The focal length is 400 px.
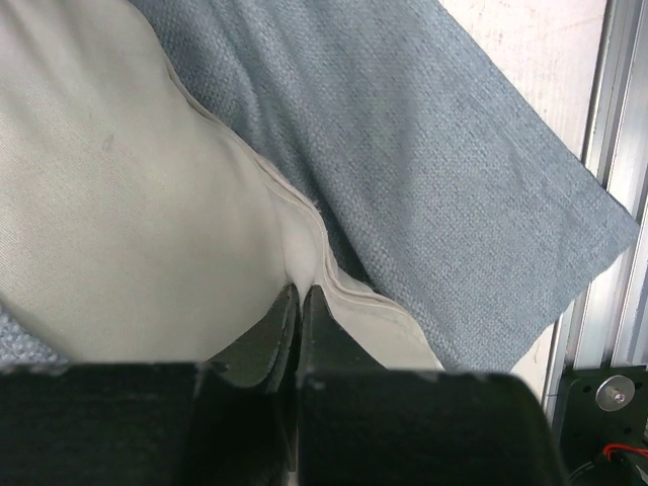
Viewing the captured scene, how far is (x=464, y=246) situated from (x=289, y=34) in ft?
0.495

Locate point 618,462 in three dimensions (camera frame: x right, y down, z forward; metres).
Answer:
(0.225, 0.162, 0.294)

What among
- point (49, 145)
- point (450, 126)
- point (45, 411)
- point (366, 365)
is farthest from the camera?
point (450, 126)

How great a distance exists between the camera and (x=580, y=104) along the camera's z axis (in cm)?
23.4

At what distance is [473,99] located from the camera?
220mm

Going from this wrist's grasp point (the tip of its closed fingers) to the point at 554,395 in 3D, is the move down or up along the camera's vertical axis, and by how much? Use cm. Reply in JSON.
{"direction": "down", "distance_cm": 9.3}

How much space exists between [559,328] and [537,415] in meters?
0.293

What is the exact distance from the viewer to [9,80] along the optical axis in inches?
5.89

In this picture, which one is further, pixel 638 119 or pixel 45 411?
pixel 638 119

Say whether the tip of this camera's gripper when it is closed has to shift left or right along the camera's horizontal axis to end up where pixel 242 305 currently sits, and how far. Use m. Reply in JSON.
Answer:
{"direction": "left", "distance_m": 0.032}

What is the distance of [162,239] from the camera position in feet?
0.567

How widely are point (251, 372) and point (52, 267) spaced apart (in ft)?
0.453

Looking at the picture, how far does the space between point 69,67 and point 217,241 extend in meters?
0.091

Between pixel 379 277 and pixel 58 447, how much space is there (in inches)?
7.71

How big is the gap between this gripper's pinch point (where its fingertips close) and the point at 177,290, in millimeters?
65

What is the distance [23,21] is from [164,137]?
0.063m

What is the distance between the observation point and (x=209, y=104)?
188 mm

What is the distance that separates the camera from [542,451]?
0.027 m

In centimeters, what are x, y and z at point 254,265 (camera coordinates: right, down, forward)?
(-3.1, 0.8, 18.2)

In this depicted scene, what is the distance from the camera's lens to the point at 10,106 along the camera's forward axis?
0.497 ft

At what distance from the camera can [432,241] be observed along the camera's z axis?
228mm

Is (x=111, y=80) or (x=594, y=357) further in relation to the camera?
(x=594, y=357)

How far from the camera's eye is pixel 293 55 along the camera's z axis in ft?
0.631

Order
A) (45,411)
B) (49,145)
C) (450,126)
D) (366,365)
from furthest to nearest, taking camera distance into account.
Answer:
(450,126) → (49,145) → (366,365) → (45,411)

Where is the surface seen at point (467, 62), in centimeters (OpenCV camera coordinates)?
(8.1, -10.3, 21.6)

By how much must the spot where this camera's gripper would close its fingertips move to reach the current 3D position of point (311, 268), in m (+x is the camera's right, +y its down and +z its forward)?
(0.000, -0.008, 0.029)
